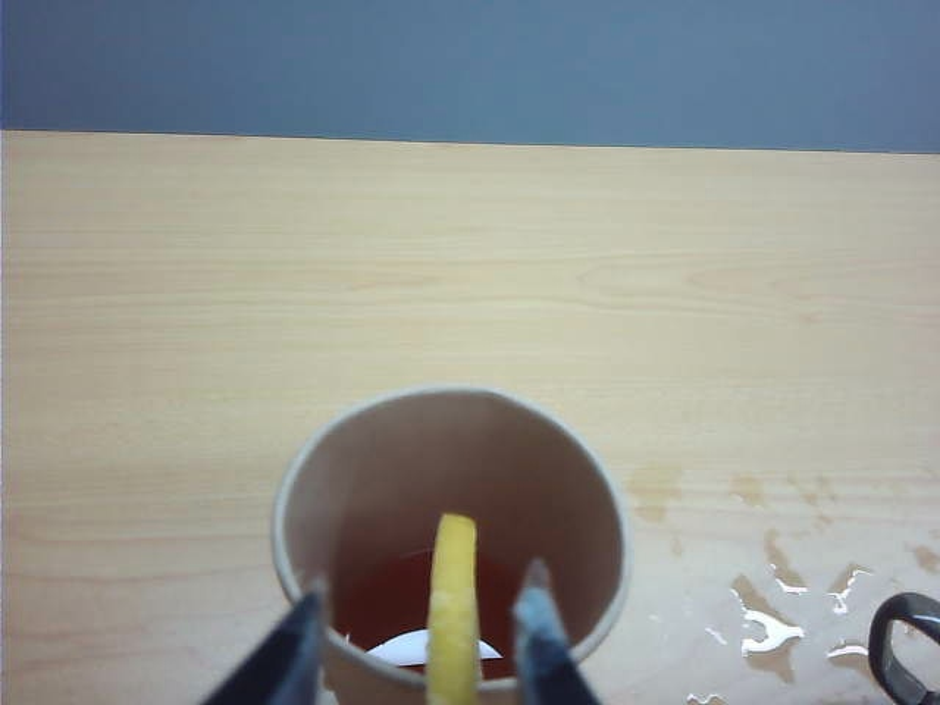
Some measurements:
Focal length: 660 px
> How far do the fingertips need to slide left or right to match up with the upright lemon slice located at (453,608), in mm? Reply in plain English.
From here, 5 mm right.
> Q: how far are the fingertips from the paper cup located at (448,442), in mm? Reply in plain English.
About 80 mm from the paper cup located at (448,442).
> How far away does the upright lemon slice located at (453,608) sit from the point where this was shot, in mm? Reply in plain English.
The depth is 94 mm.
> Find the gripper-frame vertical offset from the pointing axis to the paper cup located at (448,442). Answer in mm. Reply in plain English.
The TCP, moving up or down in the tool frame to center on the paper cup located at (448,442), needs to go 25 mm down.
